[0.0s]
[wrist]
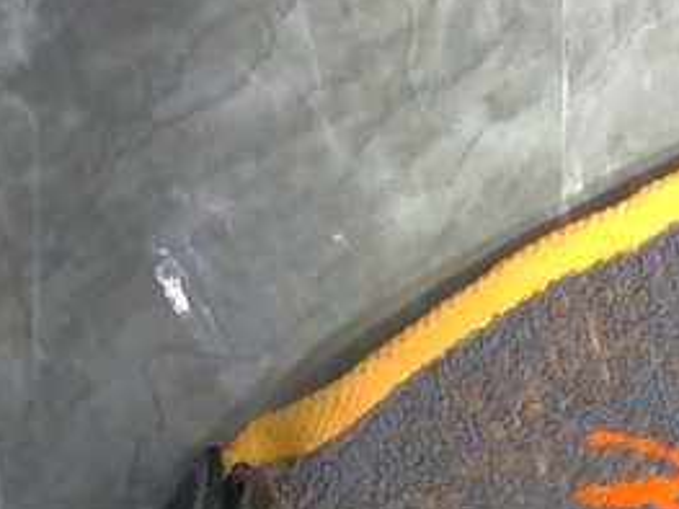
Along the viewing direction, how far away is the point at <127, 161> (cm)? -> 13.1
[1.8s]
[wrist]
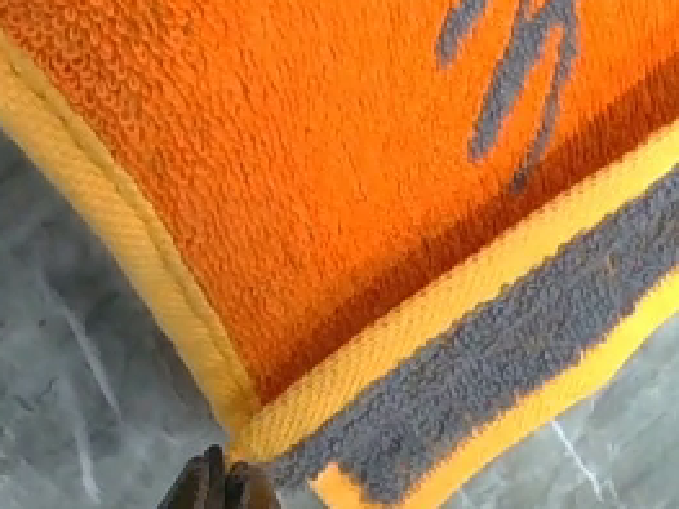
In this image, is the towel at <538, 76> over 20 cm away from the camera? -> No
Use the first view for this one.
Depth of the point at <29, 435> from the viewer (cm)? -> 13.8
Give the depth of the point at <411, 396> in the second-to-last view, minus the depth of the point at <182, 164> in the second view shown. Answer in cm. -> 2.4
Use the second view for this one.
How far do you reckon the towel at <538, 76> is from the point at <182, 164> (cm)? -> 5.7
